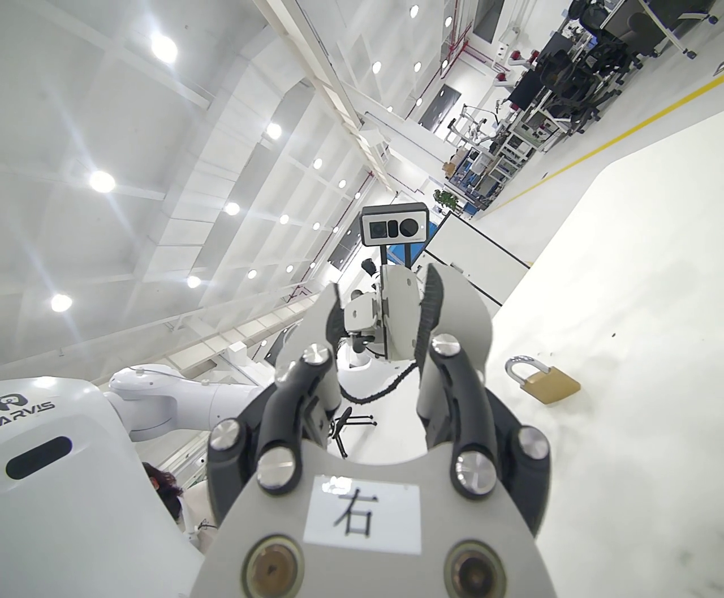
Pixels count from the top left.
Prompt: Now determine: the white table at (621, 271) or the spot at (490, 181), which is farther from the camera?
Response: The spot at (490, 181).

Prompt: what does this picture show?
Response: it's a wrist camera view of a robot gripper in a bright indoor workspace, with a padlock lying on a white surface to the right.

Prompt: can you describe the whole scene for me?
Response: a grey and black two-fingered gripper fills the middle of the view, with a white label showing a chinese character on it. there's a white robot body and arm on the left, and a white surface with a padlock on the right. behind them is a big, bright room with ceiling lights, desks, office chairs and a yellow line on the floor, all seen at a tilt.

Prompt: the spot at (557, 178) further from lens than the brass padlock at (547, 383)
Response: Yes.

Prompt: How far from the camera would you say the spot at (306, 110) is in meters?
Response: 4.18 meters.

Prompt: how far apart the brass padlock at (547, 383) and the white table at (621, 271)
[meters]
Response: 0.15 meters.

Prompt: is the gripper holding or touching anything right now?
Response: no, its fingers are open and there's nothing in its grip.

